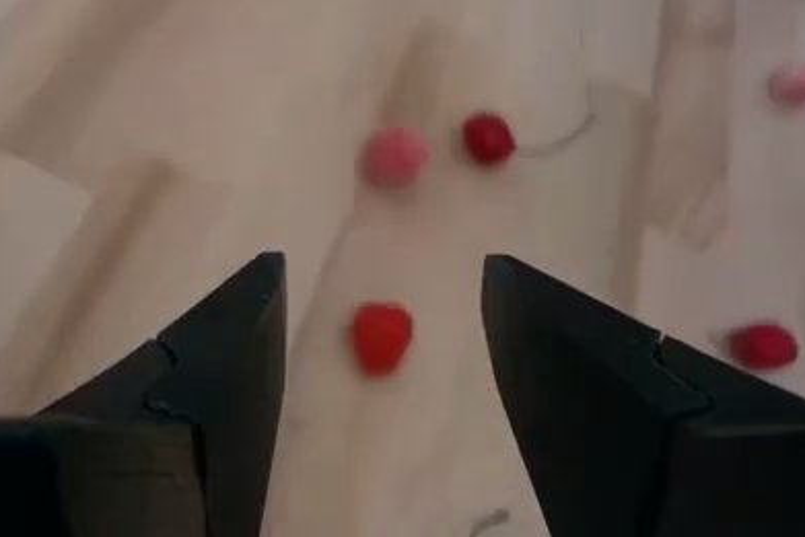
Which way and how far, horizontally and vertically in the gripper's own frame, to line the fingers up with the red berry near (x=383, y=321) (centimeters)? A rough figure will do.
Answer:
Right by 1 cm, down by 8 cm.
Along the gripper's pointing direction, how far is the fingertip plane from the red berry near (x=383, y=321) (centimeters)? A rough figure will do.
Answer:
12 cm.
